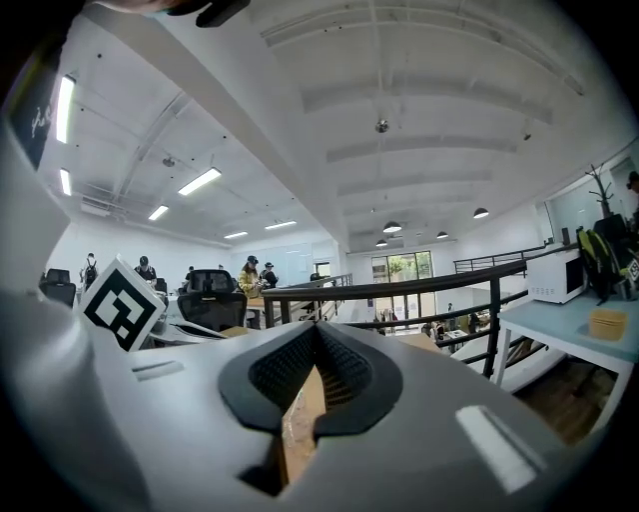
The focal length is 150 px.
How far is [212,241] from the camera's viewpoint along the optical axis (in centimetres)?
593.9

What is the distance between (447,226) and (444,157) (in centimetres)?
415.6

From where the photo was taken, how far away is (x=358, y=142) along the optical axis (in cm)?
279.8

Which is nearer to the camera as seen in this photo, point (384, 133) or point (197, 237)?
point (384, 133)

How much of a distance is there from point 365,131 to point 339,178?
1.622m

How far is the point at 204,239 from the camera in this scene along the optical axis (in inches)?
220.22

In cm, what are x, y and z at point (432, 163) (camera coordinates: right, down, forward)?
(314.3, -244.1, 323.2)

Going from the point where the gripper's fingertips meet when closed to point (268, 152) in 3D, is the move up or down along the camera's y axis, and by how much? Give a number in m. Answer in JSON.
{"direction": "up", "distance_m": 0.934}

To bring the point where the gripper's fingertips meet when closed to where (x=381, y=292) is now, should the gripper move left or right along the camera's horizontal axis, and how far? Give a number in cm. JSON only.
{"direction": "right", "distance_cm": 36.5}

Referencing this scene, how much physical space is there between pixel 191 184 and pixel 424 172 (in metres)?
5.805

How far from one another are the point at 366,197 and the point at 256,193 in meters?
3.695

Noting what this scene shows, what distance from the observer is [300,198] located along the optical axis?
6.861 feet

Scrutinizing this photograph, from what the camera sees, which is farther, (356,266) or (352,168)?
(356,266)

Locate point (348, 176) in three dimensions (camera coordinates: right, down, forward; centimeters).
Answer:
(83.9, -211.9, 394.8)

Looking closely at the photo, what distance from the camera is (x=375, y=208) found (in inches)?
215.94

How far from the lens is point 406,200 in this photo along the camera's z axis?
5090 millimetres

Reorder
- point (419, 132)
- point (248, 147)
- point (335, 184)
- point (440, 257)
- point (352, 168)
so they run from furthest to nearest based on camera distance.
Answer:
point (440, 257) > point (335, 184) > point (352, 168) > point (419, 132) > point (248, 147)

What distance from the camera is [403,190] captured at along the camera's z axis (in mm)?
4481

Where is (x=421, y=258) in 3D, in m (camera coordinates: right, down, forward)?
(4.647, 0.304, 6.056)

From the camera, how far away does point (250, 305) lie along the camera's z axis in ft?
5.980

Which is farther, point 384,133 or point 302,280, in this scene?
point 302,280

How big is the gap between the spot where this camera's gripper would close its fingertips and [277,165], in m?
1.602

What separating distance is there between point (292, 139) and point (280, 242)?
4.923 m

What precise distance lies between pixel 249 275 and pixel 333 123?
10.534 feet

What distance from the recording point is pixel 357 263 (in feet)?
22.020

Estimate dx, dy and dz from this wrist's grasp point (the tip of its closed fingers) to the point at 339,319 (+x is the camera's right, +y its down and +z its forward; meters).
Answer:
(0.472, 1.457, 3.073)

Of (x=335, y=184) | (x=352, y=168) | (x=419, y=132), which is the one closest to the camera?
(x=419, y=132)
